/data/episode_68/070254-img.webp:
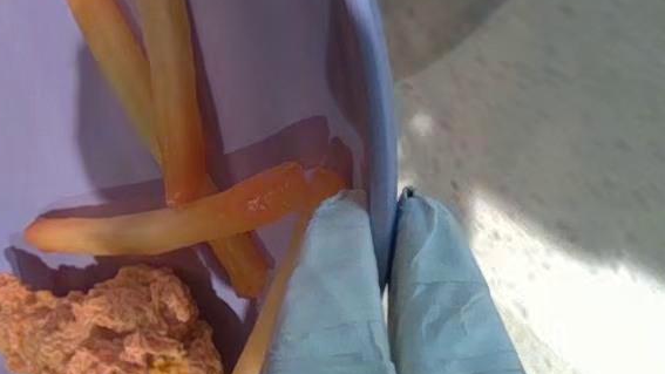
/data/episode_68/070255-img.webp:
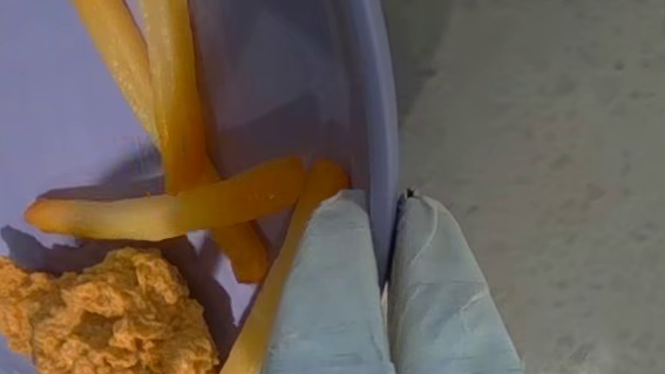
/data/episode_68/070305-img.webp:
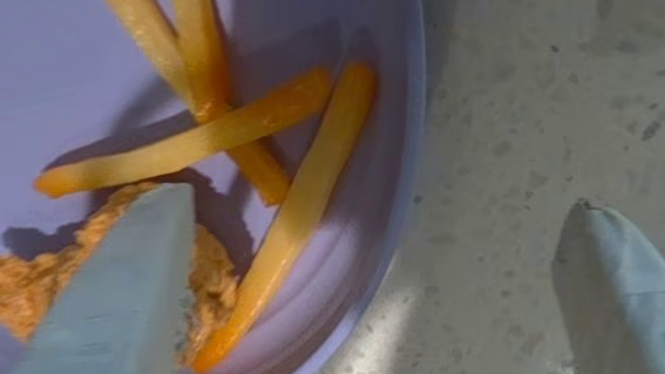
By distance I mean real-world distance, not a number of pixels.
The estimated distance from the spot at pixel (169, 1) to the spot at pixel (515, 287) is 10.4 cm.
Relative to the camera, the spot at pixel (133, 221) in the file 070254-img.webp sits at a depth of 17.4 cm.
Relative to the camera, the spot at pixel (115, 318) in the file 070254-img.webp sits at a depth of 17.5 cm.
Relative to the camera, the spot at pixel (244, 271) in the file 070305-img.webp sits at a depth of 18.8 cm.
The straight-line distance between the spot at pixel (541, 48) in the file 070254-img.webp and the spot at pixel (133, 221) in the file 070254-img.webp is 13.3 cm.
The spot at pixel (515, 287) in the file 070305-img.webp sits 17.6 cm from the camera.
